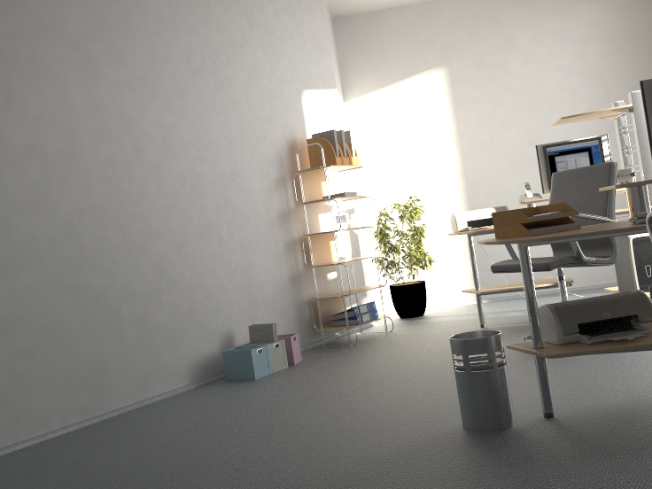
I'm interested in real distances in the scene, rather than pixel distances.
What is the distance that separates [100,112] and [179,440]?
208cm

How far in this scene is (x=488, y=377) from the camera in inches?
124

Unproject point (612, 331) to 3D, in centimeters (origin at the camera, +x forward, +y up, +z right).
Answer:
(328, -35, 116)

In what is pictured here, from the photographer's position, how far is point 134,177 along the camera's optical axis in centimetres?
482

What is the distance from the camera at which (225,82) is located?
5690 mm

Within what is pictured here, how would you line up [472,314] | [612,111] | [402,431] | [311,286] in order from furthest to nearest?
1. [472,314]
2. [311,286]
3. [612,111]
4. [402,431]

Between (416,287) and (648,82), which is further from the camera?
(416,287)

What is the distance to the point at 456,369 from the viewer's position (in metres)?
3.29

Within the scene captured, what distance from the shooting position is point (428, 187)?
25.4ft

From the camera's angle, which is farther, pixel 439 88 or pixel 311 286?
pixel 439 88

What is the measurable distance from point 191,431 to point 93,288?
1151 mm

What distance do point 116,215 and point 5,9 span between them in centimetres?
132

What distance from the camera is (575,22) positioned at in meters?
7.56

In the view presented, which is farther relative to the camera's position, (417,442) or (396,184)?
(396,184)

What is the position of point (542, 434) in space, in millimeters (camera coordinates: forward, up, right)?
(3019, -710, 808)

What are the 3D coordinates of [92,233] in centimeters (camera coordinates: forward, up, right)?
(450, 6, -136)

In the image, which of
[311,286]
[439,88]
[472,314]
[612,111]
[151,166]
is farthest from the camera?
[439,88]

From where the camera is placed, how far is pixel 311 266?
6.17 m

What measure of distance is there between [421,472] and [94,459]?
5.20ft

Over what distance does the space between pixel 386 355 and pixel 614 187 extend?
2.37 meters

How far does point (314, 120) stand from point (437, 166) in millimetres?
1627

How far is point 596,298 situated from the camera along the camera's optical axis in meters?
3.32

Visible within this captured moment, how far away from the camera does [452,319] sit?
22.1 feet
